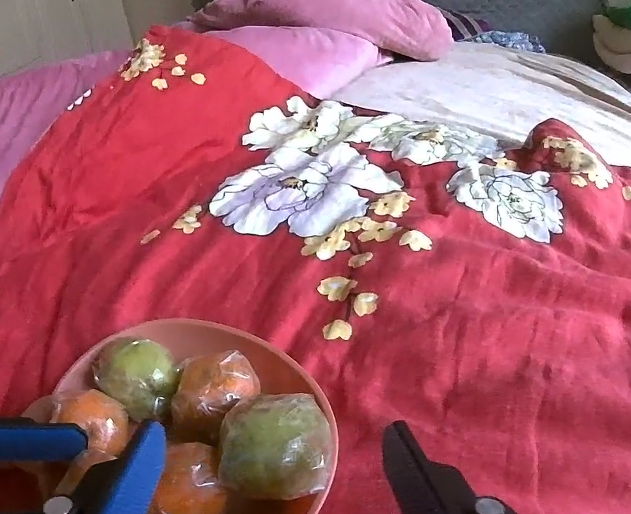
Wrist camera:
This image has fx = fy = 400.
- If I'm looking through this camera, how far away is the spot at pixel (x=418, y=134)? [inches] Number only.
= 17.3
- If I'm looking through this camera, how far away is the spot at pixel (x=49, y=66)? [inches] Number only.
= 16.5
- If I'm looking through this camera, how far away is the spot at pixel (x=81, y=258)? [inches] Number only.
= 11.5
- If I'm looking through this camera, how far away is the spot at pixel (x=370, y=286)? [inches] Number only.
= 9.2
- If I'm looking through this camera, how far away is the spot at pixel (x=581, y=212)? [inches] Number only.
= 11.2
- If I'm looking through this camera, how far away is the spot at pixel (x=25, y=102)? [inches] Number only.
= 14.5
